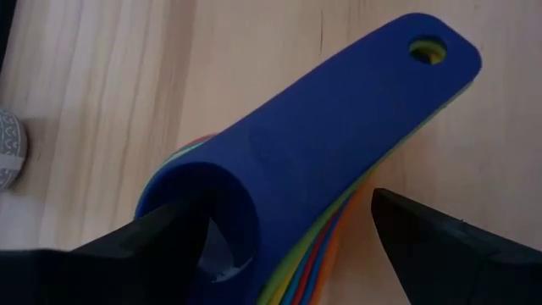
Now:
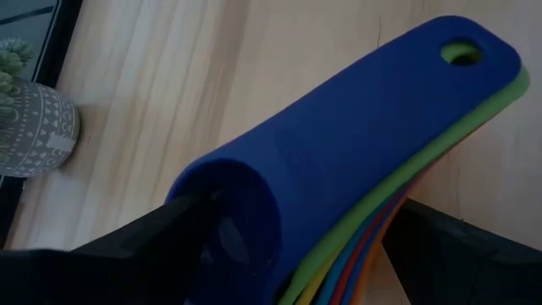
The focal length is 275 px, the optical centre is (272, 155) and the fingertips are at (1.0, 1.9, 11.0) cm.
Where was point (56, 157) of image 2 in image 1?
[3, 176]
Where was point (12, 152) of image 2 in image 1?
out of view
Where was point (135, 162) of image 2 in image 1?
[92, 173]
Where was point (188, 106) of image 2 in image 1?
[143, 111]
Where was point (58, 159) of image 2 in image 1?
[5, 179]
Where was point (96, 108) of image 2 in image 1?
[43, 120]
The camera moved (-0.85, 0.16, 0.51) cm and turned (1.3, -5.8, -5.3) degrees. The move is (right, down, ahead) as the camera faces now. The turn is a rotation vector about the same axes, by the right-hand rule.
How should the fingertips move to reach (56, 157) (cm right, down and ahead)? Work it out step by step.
Same point in image 1: (3, 176)
Lens distortion: small
With the camera's turn undone = (3, 176) rotated by (-1.3, 5.8, 5.3) degrees = (52, 159)
Parallax in x = 52 - 56 = -4 px, too small to triangulate
Depth by eye ≈ 26.1 cm
Right of the camera ≈ -20.8 cm
Down from the camera ≈ 0.2 cm
From the fingertips = (right, down, depth) - fingertips = (-20.8, 0.2, 26.1) - (1.0, 1.9, 11.0) = (-21.8, -1.7, 15.1) cm
Would the fingertips close on that exact spot? no
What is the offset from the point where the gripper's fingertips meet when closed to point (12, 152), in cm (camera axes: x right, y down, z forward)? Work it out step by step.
Same point in image 1: out of view, so can't triangulate
Depth by eye ≈ 22.7 cm
Right of the camera ≈ -21.8 cm
Down from the camera ≈ -0.3 cm
From the fingertips = (right, down, depth) - fingertips = (-21.8, -0.3, 22.7) - (1.0, 1.9, 11.0) = (-22.8, -2.2, 11.7) cm
Would the fingertips close on that exact spot? no
